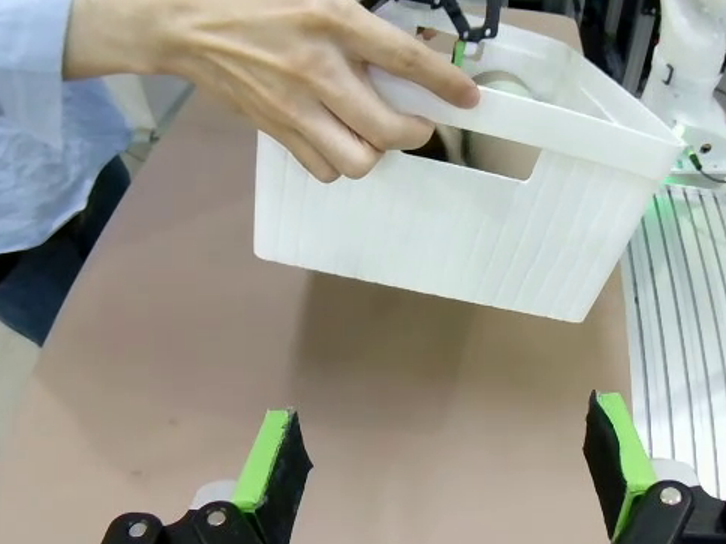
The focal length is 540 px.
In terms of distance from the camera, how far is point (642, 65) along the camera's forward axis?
1897 mm

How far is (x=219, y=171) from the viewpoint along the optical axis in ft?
2.196

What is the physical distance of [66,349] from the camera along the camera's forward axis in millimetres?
518

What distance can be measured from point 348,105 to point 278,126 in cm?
3.6

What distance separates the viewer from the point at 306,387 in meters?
0.483

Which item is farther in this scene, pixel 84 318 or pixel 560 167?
pixel 84 318

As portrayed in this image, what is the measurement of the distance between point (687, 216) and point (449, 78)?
2.360ft

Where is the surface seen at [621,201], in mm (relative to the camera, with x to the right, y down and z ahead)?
(154, -41, 298)

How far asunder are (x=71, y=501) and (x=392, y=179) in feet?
1.325

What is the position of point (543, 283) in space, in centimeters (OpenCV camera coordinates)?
(12.0, 0.8, 34.8)

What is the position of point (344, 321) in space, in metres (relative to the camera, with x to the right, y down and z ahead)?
(-0.018, 0.048, 0.524)

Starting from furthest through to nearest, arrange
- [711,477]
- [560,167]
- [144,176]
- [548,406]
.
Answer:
[144,176], [711,477], [548,406], [560,167]

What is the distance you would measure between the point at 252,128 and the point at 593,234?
1.730 feet

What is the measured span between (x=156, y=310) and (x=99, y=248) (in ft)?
0.445

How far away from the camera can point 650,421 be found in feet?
1.869

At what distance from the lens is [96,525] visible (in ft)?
1.333

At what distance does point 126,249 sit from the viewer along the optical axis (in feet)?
1.965

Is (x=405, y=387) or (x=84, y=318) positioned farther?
(x=84, y=318)

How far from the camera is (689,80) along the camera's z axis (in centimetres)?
71.4

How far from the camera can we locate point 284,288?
21.74 inches

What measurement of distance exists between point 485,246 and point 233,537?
27.5 centimetres

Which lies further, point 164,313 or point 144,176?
point 144,176

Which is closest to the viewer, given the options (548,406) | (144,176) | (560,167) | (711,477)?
(560,167)
